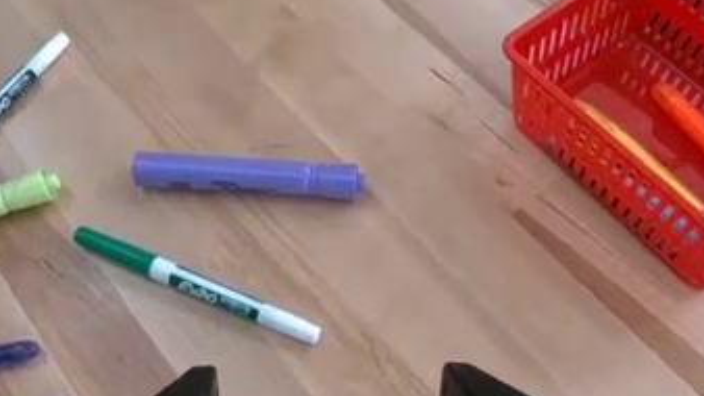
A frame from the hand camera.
### Should a centred tool travel towards or away from the left side of the frame to grab the green-capped white marker at column 200, row 286?
towards

### With col = 1 - int(2 * x / width), which index would the green-capped white marker at column 200, row 286 get, column 1 or column 0?
column 1

